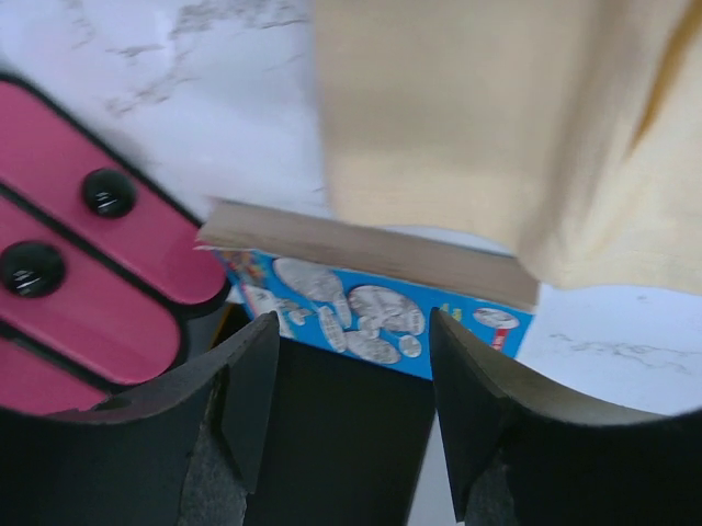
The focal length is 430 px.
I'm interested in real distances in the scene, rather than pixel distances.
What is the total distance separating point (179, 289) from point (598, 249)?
24.1 cm

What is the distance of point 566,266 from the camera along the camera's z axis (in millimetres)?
183

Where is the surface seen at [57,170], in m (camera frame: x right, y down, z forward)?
(-0.175, -0.055, 0.248)

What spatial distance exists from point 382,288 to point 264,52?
13.2cm

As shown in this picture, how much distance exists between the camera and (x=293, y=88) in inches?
7.57

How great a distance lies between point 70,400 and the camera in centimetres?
22.7

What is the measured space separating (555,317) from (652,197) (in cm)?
10.3

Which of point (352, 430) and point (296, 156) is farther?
point (352, 430)

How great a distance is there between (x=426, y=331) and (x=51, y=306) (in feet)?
0.694

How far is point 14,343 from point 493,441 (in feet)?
0.799

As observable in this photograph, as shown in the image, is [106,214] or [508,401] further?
[106,214]

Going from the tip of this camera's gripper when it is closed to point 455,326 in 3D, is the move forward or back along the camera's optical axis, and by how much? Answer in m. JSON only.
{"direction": "back", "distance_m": 0.025}

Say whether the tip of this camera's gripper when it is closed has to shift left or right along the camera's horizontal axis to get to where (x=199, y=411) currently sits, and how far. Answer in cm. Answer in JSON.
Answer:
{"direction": "left", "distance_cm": 2.6}

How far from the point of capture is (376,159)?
0.620 feet

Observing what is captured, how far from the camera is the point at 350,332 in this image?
0.302 metres

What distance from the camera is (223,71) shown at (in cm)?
19.8

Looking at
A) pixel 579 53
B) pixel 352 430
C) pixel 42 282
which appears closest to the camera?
pixel 579 53

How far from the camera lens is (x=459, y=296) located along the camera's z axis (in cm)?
22.1

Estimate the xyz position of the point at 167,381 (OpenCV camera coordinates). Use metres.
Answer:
(-0.038, 0.024, 0.086)

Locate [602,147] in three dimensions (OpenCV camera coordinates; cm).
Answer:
(8.6, -4.1, 14.9)

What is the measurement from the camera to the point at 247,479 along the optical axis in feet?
0.342

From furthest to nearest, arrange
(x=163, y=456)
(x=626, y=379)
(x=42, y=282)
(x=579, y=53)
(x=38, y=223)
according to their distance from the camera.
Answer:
(x=626, y=379) → (x=38, y=223) → (x=42, y=282) → (x=579, y=53) → (x=163, y=456)

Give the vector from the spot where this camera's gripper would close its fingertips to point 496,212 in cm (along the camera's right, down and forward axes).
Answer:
(6.4, -4.2, 4.4)

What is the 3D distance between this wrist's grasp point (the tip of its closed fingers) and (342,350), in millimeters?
190

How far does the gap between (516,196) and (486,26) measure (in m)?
0.070

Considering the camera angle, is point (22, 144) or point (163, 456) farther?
point (22, 144)

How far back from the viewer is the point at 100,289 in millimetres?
248
